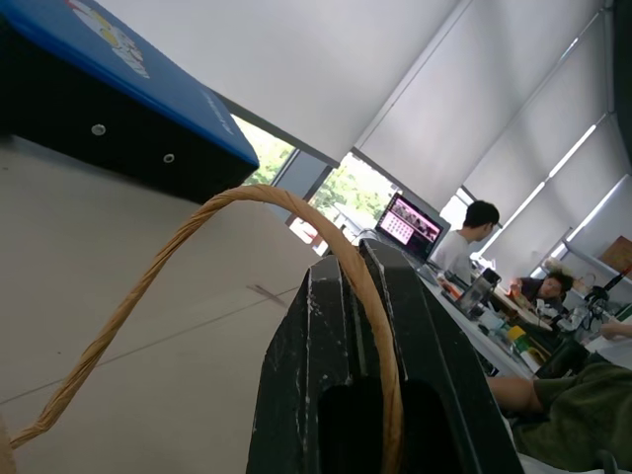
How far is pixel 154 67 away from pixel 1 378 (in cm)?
38.9

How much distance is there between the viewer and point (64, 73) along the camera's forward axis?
0.337 m

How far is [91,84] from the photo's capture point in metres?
0.356

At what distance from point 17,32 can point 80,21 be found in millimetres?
94

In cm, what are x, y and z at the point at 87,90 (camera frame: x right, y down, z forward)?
(-21.3, -13.7, 35.7)

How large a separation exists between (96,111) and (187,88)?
17.0 centimetres

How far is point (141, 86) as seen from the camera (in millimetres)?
398

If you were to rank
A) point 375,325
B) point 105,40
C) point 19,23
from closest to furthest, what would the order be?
point 375,325 → point 19,23 → point 105,40

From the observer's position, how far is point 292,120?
127.6 centimetres

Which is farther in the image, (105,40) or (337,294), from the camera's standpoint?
(105,40)

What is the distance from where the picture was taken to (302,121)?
131.9 centimetres

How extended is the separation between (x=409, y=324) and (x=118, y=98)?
40.8cm

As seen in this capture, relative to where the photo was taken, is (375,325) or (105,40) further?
(105,40)

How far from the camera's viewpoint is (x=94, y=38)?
378 mm

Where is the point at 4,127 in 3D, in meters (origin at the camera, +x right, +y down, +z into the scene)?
(-0.281, -0.099, 0.346)

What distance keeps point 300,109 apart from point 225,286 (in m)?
0.961

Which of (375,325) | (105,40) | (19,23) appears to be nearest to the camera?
(375,325)

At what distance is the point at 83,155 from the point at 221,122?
0.654 ft

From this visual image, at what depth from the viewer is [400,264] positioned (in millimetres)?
76

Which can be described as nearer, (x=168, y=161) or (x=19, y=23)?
(x=19, y=23)

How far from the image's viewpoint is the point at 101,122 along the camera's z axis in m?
0.388

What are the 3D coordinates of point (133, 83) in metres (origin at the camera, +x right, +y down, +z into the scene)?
(-0.184, -0.155, 0.387)

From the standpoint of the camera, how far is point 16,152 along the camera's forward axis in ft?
1.243
